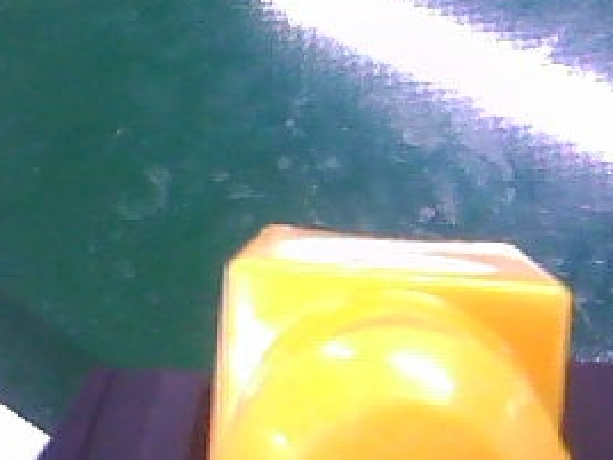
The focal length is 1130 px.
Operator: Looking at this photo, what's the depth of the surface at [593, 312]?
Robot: The surface at [593, 312] has a depth from the camera of 35.8 cm.
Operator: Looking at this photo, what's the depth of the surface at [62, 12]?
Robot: The surface at [62, 12] has a depth from the camera of 39.9 cm.
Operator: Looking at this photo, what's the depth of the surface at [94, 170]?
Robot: The surface at [94, 170] has a depth from the camera of 37.2 cm.
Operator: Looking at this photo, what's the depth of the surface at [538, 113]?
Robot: The surface at [538, 113] has a depth from the camera of 38.9 cm.
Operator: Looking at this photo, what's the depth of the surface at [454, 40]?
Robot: The surface at [454, 40] has a depth from the camera of 40.2 cm.
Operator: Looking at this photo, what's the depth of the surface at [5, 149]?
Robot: The surface at [5, 149] has a depth from the camera of 37.4 cm.
